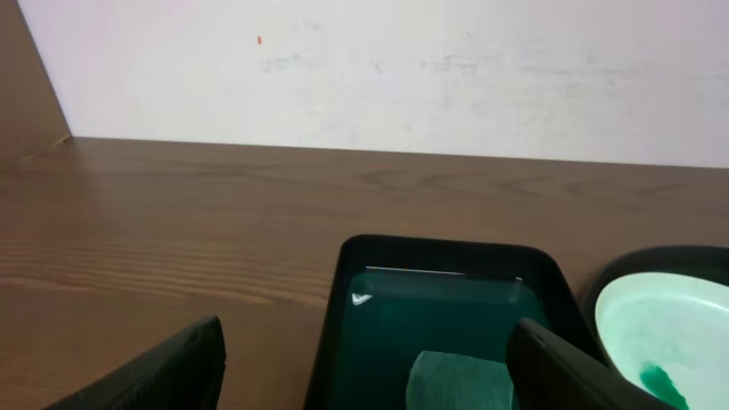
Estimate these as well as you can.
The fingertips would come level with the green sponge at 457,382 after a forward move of 8.4 centimeters.
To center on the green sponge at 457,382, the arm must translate right.
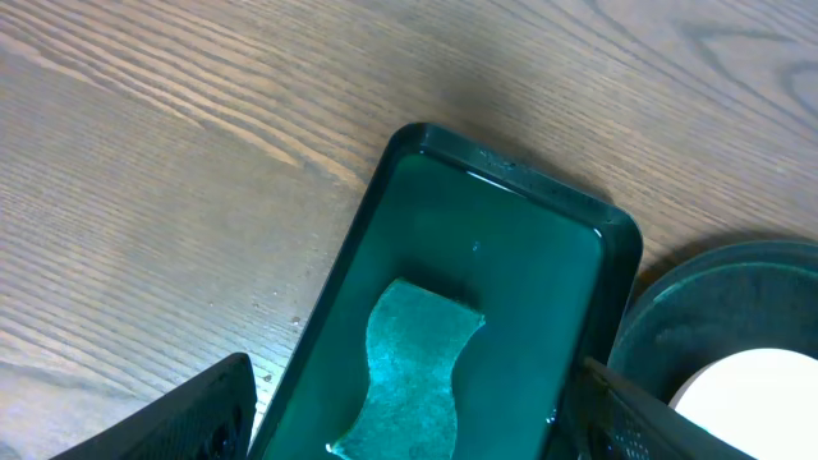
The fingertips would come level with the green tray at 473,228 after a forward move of 20.6 centimeters.
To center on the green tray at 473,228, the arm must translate right.
